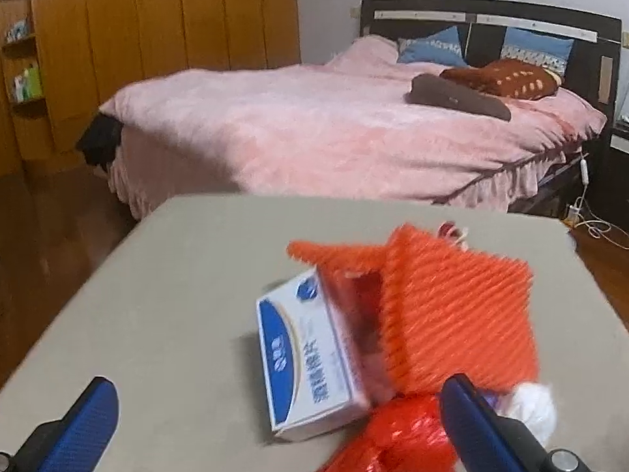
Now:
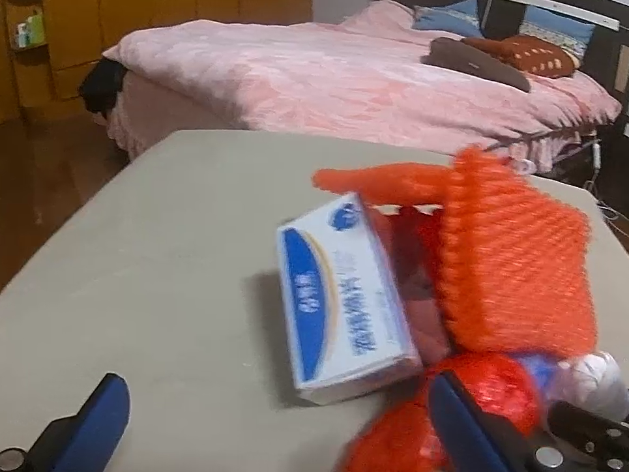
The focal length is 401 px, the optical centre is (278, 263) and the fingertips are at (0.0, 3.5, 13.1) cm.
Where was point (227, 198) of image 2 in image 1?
[217, 264]
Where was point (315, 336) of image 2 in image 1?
[285, 389]
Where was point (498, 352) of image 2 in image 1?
[427, 394]
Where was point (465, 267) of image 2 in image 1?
[397, 328]
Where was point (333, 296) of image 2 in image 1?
[297, 356]
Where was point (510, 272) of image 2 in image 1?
[440, 328]
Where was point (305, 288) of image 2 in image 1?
[276, 350]
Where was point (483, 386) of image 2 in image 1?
[413, 423]
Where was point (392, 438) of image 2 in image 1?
[346, 468]
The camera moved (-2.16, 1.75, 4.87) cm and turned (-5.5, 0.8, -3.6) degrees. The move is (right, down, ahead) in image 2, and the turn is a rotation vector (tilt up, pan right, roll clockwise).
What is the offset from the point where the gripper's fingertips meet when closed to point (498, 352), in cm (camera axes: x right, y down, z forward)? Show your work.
Same point in image 1: (427, 394)
Lens distortion: too large to triangulate
Depth ~ 15.2 cm
Right of the camera ~ 9.5 cm
Down from the camera ~ 3.9 cm
Offset = (right, down, depth) - fingertips = (9.5, 3.9, 15.2) - (0.0, 3.5, 13.1) = (9.5, 0.4, 2.1) cm
Between the fingers? no
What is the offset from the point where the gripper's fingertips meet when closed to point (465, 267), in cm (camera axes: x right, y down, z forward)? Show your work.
Same point in image 1: (397, 328)
Lens distortion: too large to triangulate
Depth ~ 14.8 cm
Right of the camera ~ 7.5 cm
Down from the camera ~ 0.2 cm
Offset = (right, down, depth) - fingertips = (7.5, 0.2, 14.8) - (0.0, 3.5, 13.1) = (7.5, -3.3, 1.7) cm
Between the fingers? no
